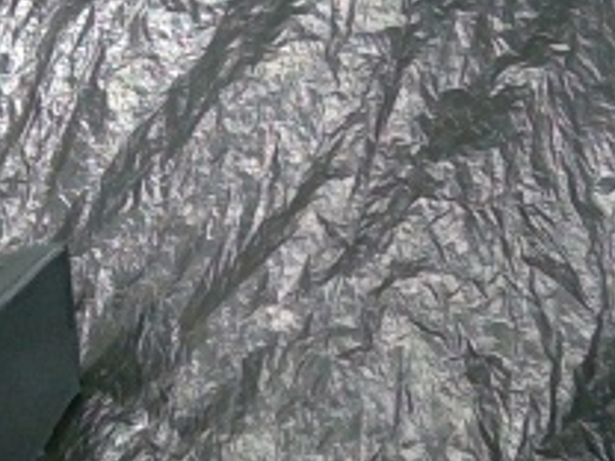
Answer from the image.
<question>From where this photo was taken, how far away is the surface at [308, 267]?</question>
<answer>roughly 127 millimetres</answer>
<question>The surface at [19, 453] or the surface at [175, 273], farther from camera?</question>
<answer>the surface at [175, 273]</answer>
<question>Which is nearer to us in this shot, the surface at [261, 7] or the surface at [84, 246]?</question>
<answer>the surface at [84, 246]</answer>
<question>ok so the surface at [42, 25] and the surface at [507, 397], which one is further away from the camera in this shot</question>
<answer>the surface at [42, 25]</answer>
